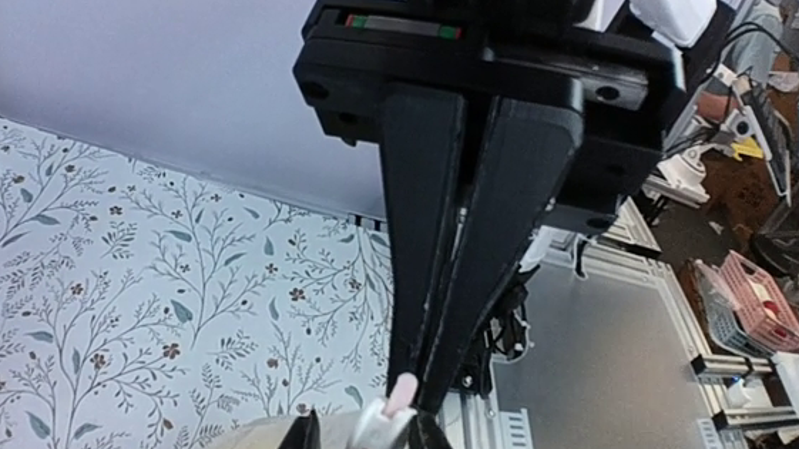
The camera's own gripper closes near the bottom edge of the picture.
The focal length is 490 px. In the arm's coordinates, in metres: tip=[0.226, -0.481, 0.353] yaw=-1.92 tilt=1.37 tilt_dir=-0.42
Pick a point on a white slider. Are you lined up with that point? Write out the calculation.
White slider: pixel (380, 435)
Going straight down, the gripper lands at: (364, 433)
Error right in the picture ≈ 0.002 m
Error up in the picture ≈ -0.002 m
Picture right, in the arm's axes = (cos(yaw), sin(yaw)) = (cos(-1.92), sin(-1.92)) = (-0.342, -0.940)
Picture up, in the arm's axes = (-sin(yaw), cos(yaw)) = (0.940, -0.342)
Move = error right × picture right + error up × picture up = 0.002 × (-0.342, -0.940) + (-0.002) × (0.940, -0.342) = (-0.003, -0.001) m
Goal = tip + move = (0.226, -0.481) + (-0.003, -0.001) = (0.223, -0.482) m
Length of the move = √((-0.003)² + (-0.001)²) = 0.003 m
Lined up (within 0.02 m)? 0.003 < 0.02, so yes
